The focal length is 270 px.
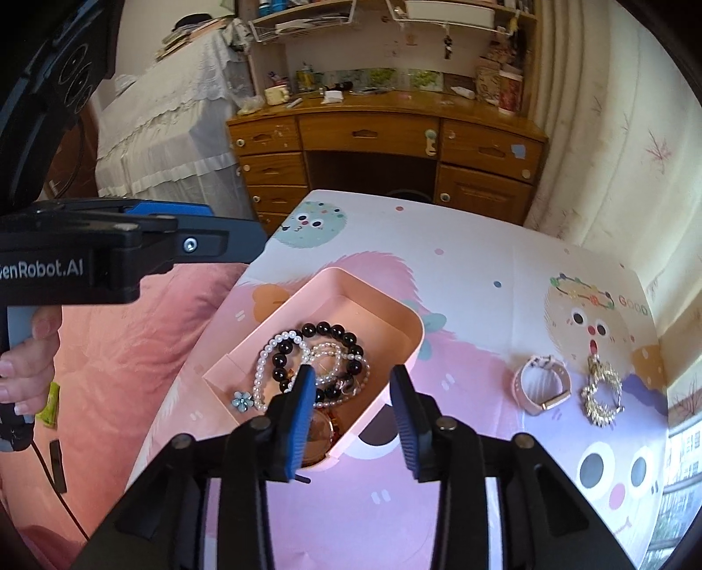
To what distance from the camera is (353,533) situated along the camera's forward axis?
16.3 centimetres

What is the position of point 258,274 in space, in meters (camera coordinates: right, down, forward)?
(-0.129, -0.038, 0.351)

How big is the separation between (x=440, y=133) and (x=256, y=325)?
2.522 ft

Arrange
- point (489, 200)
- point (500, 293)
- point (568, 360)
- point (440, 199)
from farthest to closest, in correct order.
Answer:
point (440, 199) > point (489, 200) > point (500, 293) > point (568, 360)

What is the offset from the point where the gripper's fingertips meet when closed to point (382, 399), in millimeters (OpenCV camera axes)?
(23, 42, 77)

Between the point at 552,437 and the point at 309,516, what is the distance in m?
0.240

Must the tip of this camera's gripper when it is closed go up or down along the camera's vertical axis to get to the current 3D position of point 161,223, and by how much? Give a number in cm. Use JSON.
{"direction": "up", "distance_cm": 6.2}

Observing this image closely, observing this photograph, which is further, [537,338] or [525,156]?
[525,156]

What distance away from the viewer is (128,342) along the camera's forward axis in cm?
44.9

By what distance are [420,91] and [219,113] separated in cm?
89.1

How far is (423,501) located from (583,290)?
35.2cm

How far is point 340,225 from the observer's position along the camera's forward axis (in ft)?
1.302

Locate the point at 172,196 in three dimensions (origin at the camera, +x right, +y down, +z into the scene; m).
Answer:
(-0.966, -0.569, 1.128)

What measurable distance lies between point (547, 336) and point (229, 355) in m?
0.343

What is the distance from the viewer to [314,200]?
45.2 cm

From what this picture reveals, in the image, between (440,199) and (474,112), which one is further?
(440,199)

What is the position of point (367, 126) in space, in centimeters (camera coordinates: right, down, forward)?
(5.0, -57.2, 74.1)

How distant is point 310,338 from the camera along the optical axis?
0.281 meters

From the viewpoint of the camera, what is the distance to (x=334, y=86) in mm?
898

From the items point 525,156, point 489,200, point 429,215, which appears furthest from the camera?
point 489,200

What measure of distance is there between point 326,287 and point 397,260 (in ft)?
0.353

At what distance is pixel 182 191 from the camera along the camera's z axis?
42.76 inches

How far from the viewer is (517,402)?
0.215 m

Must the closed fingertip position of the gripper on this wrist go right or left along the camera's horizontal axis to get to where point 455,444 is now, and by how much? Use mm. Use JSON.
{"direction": "right", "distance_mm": 27}

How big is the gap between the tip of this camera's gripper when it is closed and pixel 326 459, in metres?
0.087

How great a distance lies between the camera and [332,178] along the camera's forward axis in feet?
3.151

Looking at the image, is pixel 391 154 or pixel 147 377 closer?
pixel 147 377
